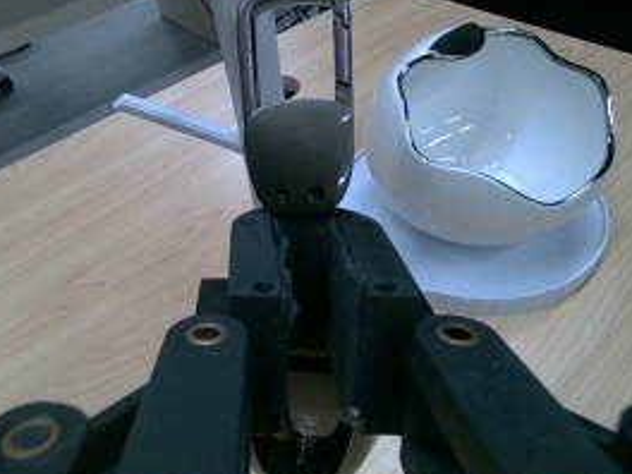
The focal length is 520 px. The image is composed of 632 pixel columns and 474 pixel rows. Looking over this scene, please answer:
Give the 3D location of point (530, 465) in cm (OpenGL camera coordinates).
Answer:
(2.1, -2.2, -5.4)

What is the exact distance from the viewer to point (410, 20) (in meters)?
0.573

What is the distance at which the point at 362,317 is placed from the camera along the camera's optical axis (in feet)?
0.271

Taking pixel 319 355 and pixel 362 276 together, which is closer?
pixel 362 276

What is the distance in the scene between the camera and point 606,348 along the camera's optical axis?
0.297 metres

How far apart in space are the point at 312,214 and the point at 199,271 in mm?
236

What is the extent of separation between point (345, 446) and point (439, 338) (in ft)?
0.153

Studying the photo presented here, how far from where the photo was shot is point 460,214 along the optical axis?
0.279 meters

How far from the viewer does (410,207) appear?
0.977ft

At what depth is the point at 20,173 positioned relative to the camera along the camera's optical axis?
0.421 metres

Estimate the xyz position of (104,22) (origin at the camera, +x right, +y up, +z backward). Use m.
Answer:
(-0.869, 0.882, -2.003)

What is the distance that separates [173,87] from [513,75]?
1.045ft

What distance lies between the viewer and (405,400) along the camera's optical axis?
0.082 metres

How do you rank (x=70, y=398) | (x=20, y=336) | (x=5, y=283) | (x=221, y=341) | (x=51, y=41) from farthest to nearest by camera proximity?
(x=51, y=41) → (x=5, y=283) → (x=20, y=336) → (x=70, y=398) → (x=221, y=341)

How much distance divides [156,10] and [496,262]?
6.920 ft

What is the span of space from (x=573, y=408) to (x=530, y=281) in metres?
0.070

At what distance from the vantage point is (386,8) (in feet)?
1.966

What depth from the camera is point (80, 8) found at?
1.278 meters

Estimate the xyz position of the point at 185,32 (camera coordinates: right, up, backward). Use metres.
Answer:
(-0.495, 0.777, -1.892)

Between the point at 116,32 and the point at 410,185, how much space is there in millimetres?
1998

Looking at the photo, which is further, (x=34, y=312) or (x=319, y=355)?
(x=34, y=312)

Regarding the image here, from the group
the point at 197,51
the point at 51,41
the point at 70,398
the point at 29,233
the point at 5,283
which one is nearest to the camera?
the point at 70,398

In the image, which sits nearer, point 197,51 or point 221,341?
point 221,341
